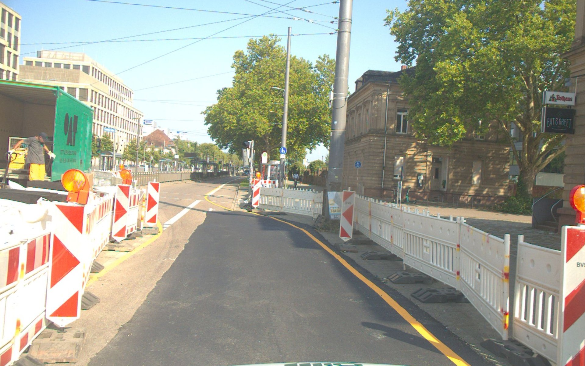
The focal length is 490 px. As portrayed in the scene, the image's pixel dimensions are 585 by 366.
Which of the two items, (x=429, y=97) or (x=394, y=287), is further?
(x=429, y=97)

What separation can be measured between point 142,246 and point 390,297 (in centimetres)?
612

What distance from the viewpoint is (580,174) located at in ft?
52.2

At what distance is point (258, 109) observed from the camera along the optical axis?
195 feet

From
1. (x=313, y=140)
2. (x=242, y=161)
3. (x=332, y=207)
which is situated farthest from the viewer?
(x=313, y=140)

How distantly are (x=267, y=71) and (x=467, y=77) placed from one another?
2797 centimetres

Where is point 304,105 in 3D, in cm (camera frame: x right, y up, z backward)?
(86, 861, -5927)

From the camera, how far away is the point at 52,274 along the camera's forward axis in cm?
456

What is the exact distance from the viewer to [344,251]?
431 inches

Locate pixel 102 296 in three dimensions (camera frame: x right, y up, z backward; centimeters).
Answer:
(-181, -103, -456)

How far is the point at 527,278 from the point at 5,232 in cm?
465

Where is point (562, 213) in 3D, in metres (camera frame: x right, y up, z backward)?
(8.95, -1.08, -16.61)

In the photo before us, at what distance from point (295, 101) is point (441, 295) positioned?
5099 centimetres

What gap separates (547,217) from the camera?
18395 millimetres

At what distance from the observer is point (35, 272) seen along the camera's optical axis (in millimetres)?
4544

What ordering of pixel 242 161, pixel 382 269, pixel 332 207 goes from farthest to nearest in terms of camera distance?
pixel 242 161 → pixel 332 207 → pixel 382 269

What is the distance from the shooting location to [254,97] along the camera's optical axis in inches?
2260

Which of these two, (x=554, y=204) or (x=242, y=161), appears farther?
(x=242, y=161)

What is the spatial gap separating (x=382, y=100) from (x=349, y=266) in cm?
3672

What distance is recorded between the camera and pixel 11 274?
13.4 feet

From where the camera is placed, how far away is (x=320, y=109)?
6411 cm

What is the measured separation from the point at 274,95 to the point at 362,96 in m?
19.2

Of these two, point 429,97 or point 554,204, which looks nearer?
point 554,204
